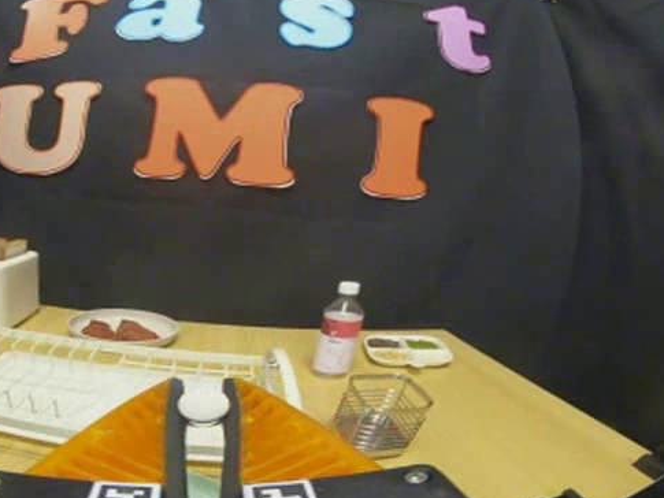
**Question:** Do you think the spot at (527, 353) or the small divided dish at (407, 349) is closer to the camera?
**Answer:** the small divided dish at (407, 349)

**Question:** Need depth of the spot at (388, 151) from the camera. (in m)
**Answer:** 0.941 meters

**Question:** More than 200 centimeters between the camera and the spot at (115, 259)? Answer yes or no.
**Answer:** no

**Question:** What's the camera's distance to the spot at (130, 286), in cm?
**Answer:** 85.1 centimeters

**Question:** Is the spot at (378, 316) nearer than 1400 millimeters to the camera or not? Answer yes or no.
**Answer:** yes

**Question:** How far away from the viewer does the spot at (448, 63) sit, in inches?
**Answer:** 37.8 inches

